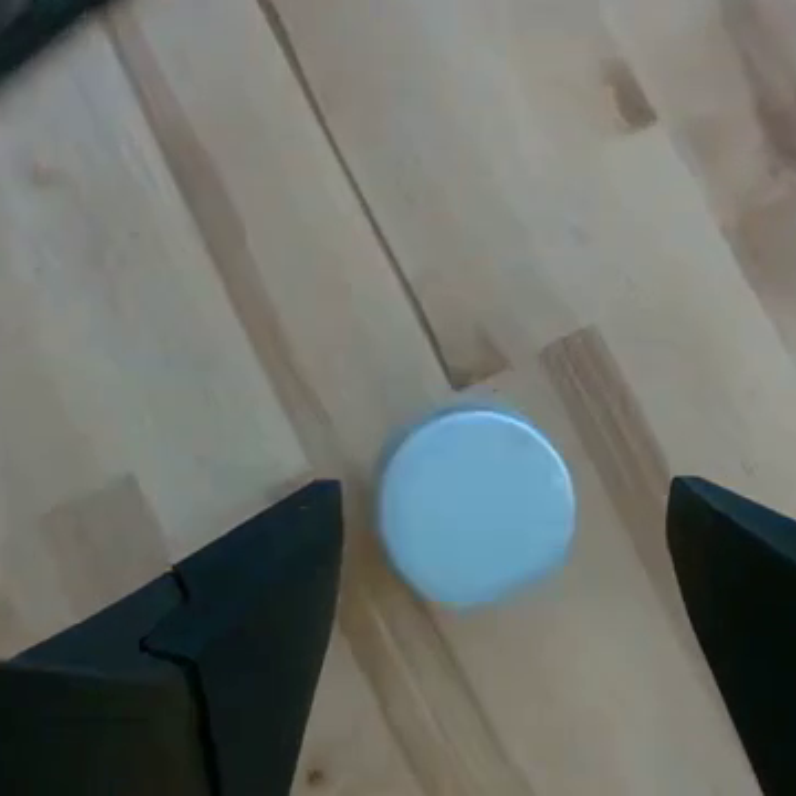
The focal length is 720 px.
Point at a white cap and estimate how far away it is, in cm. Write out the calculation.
Pixel: (476, 505)
Endpoints: (384, 547), (562, 458)
Apparent size = √((562 − 384)² + (547 − 458)²) = 199 px
Real size ≈ 2.7 cm
Distance from the camera = focal length × real size ÷ apparent size = 720 × 2.7 ÷ 199 = 9.8 cm
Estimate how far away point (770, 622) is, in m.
0.081
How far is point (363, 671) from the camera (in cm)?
19.1
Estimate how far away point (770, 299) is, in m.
0.201
